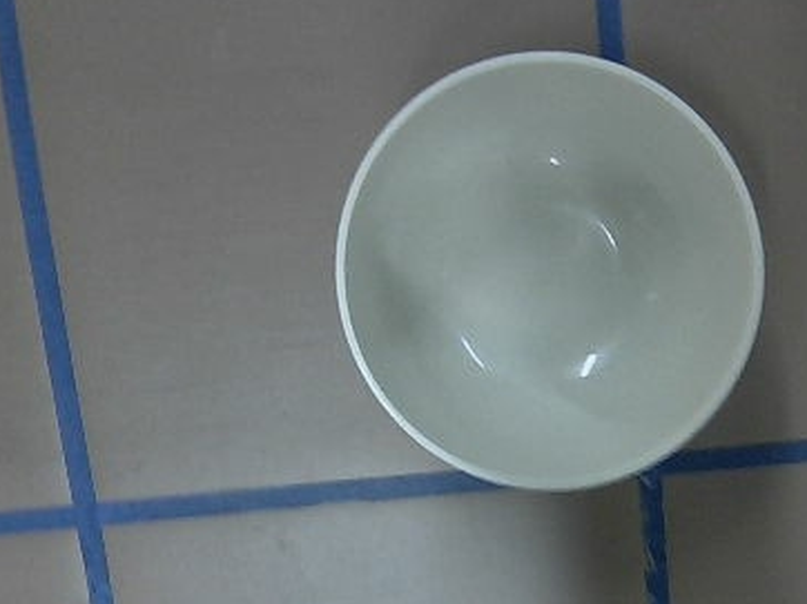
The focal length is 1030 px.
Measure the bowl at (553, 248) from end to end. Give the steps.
True size ≈ 15.3 cm
Endpoints: (549, 52), (549, 489)
Size in the image = 489 − 52 = 437 px
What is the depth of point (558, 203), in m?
0.43
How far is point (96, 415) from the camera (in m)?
0.43
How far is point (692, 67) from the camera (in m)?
0.42
